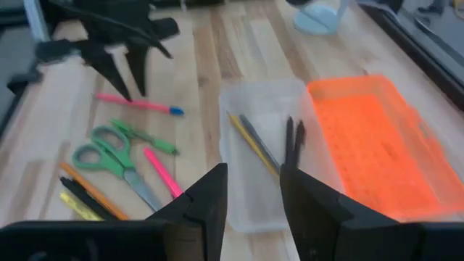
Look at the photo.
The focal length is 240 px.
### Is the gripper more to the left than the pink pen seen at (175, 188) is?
No.

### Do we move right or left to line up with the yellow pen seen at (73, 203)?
Left.

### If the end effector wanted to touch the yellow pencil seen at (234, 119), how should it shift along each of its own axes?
Go 8mm to the left, 54mm down and 252mm forward.

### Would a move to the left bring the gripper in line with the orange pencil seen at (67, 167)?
Yes.

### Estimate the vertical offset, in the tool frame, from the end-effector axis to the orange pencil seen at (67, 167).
For the arm to point straight at the orange pencil seen at (67, 167), its up/down shift in the tool frame is 109mm down.

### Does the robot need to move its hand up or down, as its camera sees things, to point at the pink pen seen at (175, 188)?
Shift down.

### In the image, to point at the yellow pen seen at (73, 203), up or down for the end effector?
Down, in its own frame.

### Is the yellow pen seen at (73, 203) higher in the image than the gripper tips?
No.

